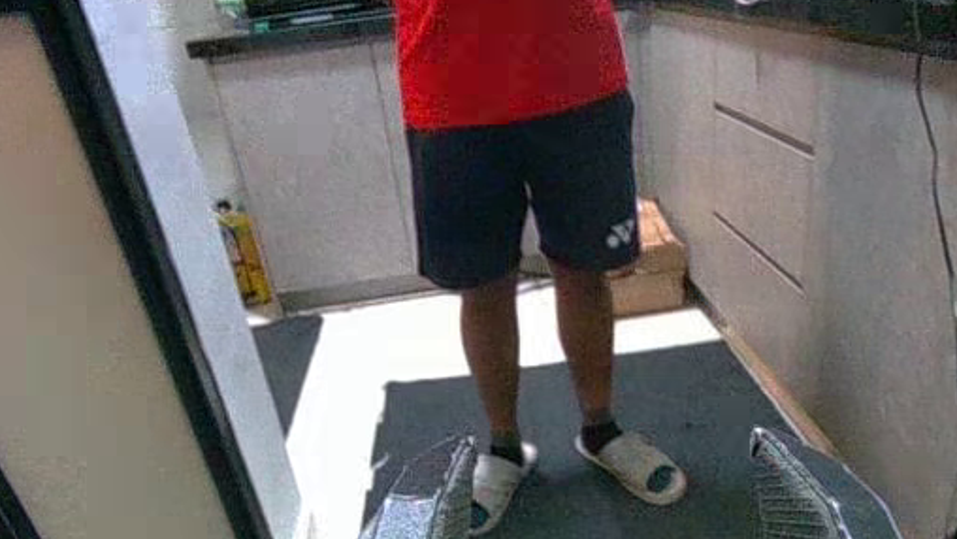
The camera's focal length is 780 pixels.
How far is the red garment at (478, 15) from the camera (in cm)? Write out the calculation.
Real span ≈ 29.9 cm
Edge pixels: (398, 24), (610, 2)
Apparent span = √((610 - 398)² + (24 - 2)²) = 213 px
Depth = focal length × real span / apparent span = 780 × 29.9 / 213 = 109.5 cm
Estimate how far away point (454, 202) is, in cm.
116.8
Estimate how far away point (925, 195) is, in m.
1.007
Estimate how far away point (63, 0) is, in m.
0.789
